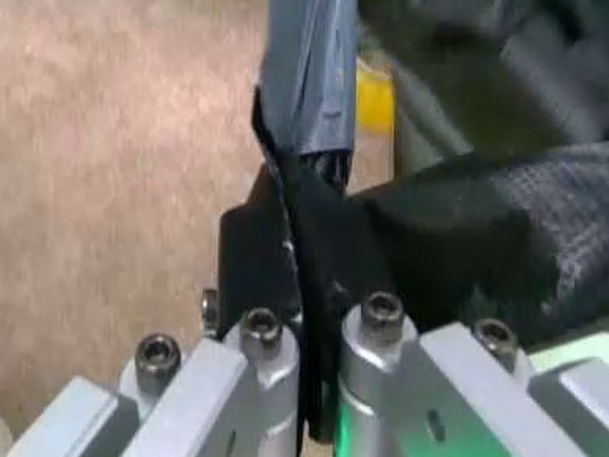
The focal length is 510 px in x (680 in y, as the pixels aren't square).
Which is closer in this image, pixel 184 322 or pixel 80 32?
pixel 184 322

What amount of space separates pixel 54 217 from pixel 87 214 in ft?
0.111

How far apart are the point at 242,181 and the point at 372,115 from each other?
0.152 meters

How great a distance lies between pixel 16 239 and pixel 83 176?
0.267ft

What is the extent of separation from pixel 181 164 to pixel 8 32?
27.8 cm

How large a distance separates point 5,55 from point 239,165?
312 millimetres

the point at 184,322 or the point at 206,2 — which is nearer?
the point at 184,322

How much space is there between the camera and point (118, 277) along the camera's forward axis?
46.6 cm

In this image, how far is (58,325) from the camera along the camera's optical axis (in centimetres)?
44.4

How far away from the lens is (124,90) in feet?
1.827

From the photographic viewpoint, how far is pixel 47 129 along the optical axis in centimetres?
52.8

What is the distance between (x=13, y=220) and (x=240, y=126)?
24.8 centimetres

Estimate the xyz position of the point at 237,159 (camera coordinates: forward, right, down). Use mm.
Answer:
(536, -72, -55)

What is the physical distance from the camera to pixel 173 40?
1.935 ft

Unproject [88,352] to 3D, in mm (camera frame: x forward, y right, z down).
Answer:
(437, -192, 83)

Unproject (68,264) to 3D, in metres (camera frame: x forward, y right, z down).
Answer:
(0.468, -0.228, 0.027)

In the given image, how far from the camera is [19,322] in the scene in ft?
1.447

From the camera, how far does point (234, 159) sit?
535mm

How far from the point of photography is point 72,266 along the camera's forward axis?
0.467 metres

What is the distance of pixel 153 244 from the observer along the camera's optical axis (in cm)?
48.3
